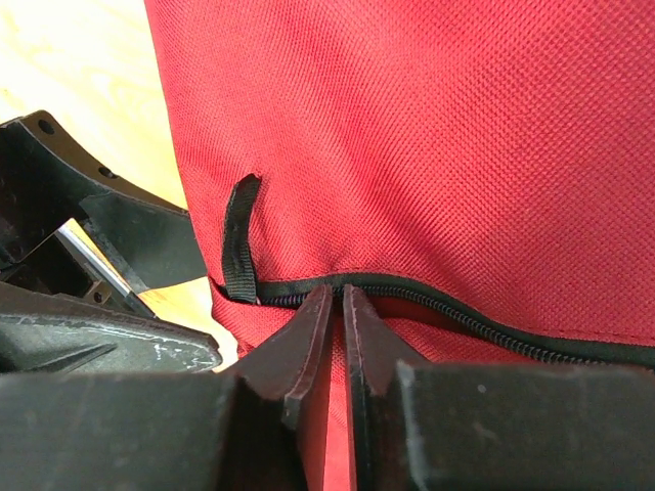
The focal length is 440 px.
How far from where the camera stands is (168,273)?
0.738 ft

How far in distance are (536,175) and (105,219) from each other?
0.187 m

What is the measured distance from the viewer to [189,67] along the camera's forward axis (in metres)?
0.150

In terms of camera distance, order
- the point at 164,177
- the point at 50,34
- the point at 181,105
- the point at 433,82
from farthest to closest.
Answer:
the point at 50,34
the point at 164,177
the point at 181,105
the point at 433,82

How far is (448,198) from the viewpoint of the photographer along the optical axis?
116 mm

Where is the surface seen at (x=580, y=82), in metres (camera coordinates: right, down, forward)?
(0.055, -0.035, 0.093)

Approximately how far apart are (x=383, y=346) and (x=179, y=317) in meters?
0.327

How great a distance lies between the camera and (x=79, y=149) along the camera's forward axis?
208mm

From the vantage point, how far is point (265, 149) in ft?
0.489

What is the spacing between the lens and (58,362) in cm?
15.5

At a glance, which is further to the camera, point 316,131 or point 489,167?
point 316,131

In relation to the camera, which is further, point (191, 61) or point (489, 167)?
point (191, 61)

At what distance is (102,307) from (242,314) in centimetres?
4.7

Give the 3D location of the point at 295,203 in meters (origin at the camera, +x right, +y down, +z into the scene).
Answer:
(-0.011, -0.015, 0.151)

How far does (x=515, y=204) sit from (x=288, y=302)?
84 millimetres

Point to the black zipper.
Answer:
(539,353)

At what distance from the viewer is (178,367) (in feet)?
0.511

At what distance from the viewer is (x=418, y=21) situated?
0.349 feet
